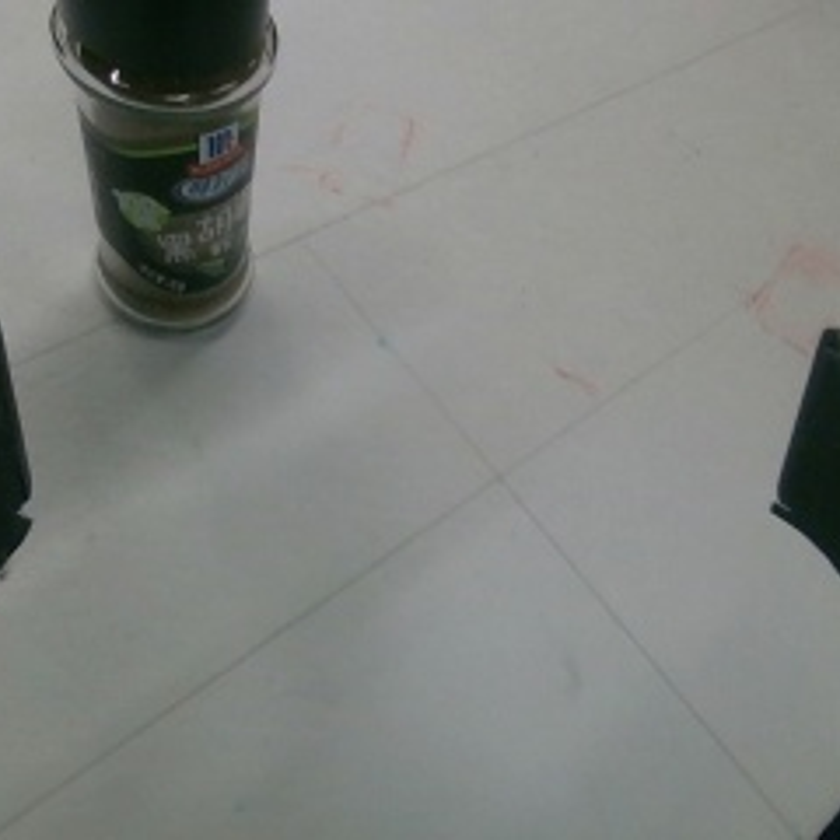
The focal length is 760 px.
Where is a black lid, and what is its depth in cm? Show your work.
Position in the image: (162, 40)
Endpoints: (71, 40), (264, 40)
Size in pixels = 264 - 71 = 193 px
True size ≈ 3.5 cm
Distance = focal length * true size / size in pixels = 760 * 3.5 / 193 = 13.8 cm
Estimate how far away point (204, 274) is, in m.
0.186
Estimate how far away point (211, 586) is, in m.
0.171
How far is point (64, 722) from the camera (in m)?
0.152
